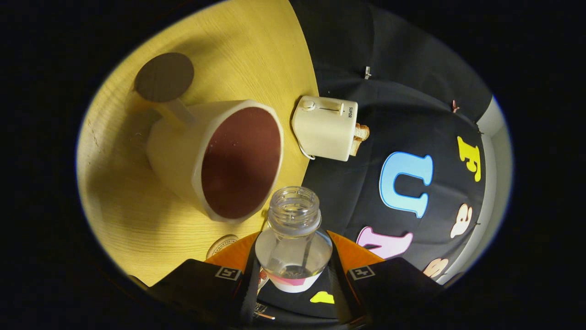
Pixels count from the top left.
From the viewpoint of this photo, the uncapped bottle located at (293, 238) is four inches away.
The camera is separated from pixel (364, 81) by twenty-eight inches.
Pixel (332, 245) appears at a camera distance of four inches.
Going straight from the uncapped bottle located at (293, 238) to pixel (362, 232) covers twenty-one inches.
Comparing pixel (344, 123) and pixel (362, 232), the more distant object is pixel (362, 232).
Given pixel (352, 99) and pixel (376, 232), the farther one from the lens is pixel (352, 99).
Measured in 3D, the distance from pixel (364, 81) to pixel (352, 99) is seven inches.
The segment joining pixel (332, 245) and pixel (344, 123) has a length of eleven inches.
